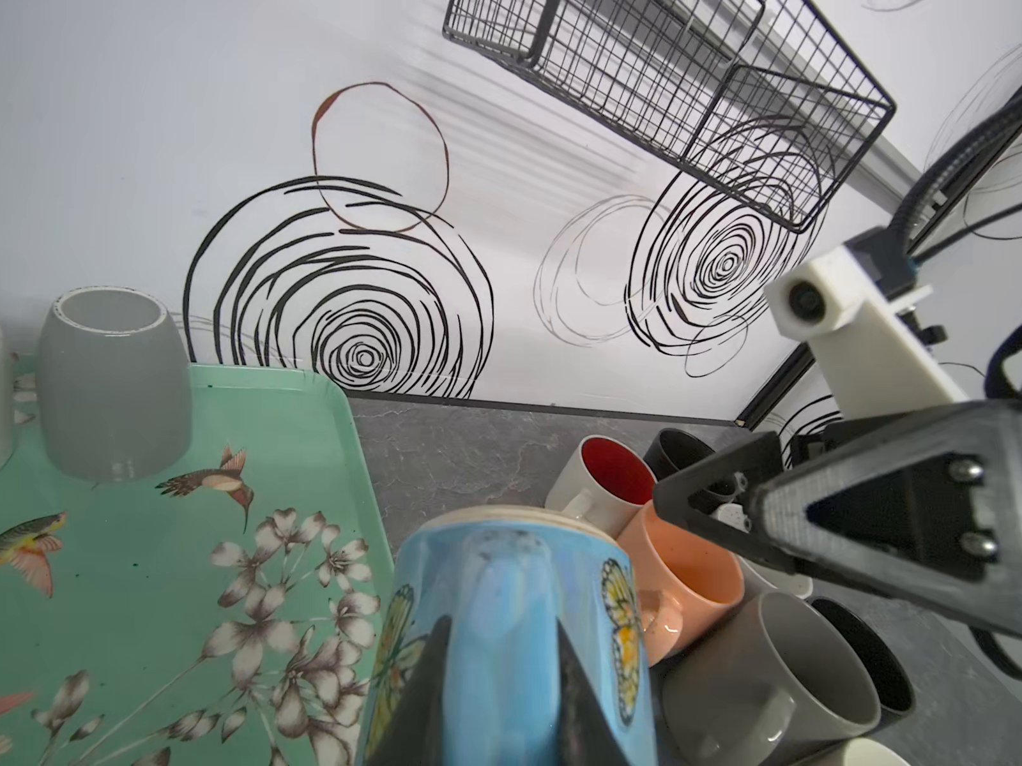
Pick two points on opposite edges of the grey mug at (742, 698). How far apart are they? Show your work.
Physical size ≈ 13.7 cm
Edge pixels: (671, 734), (849, 645)
Size in the image = √((849 - 671)² + (734 - 645)²) = 199 px
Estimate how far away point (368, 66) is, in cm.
34.0
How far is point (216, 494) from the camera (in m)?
0.310
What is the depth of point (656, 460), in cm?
42.8
